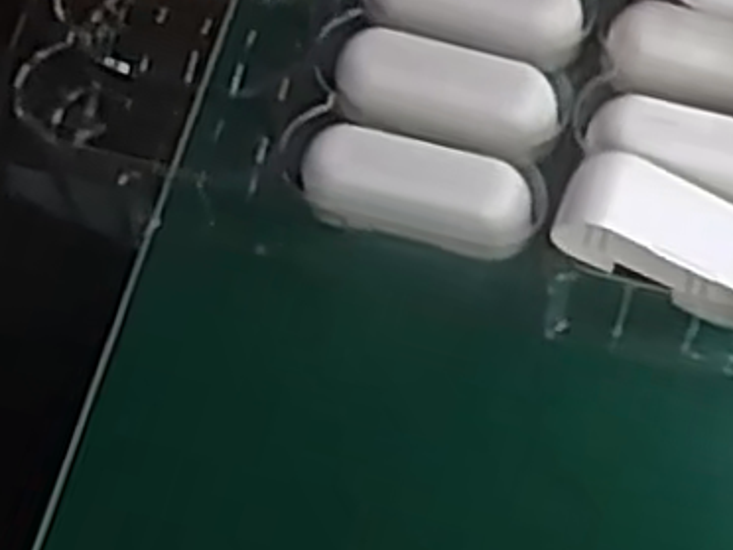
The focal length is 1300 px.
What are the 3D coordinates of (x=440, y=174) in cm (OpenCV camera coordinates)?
(2.1, -2.8, 35.4)

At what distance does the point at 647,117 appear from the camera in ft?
1.16

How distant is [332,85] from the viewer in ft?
1.20

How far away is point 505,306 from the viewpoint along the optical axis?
0.37 meters

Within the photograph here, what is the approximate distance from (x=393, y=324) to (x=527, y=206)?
0.06 meters

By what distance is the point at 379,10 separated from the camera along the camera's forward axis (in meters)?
0.37

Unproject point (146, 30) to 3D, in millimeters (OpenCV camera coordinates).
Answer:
(-65, -74, 402)

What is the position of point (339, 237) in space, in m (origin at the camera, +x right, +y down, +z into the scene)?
(-0.007, -0.011, 0.377)

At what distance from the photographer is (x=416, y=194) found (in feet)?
1.16

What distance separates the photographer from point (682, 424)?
35.8cm

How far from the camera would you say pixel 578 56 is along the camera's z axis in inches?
14.46

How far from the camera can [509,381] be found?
0.37 meters

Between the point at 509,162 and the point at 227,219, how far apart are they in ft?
0.27

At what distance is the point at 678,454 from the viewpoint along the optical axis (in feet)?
1.18
